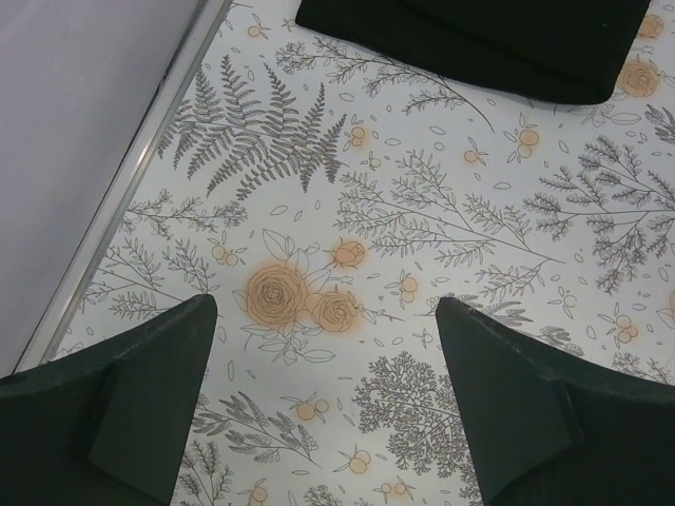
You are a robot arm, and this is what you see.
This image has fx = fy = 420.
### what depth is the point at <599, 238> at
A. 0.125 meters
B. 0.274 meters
B.

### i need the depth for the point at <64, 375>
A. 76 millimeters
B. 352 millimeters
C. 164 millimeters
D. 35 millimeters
A.

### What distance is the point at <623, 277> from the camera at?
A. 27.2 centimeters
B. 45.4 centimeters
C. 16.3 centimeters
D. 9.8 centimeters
A.

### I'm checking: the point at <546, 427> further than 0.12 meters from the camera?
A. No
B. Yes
A.

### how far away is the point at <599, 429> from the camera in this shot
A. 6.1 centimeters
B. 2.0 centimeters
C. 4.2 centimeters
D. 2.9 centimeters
A.

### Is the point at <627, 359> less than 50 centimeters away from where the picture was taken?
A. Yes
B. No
A.

